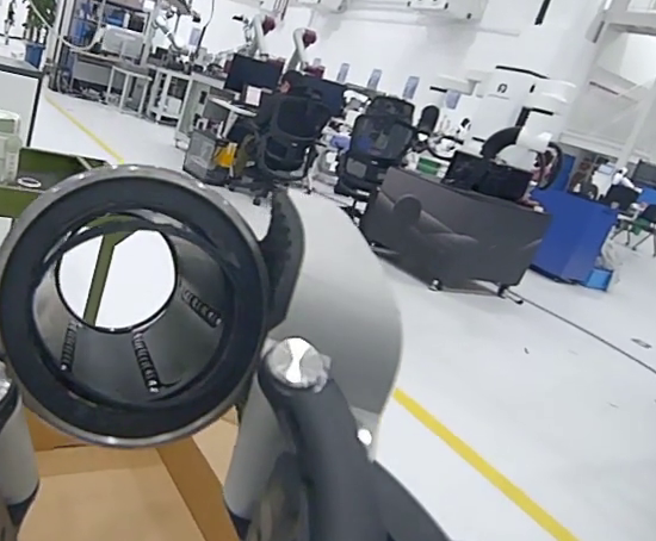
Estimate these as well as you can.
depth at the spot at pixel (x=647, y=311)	19.9 feet
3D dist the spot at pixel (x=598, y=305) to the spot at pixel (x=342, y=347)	19.7 feet
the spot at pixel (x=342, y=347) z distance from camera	0.3 feet
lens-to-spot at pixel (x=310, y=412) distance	0.3 feet
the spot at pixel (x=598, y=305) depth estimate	18.6 feet
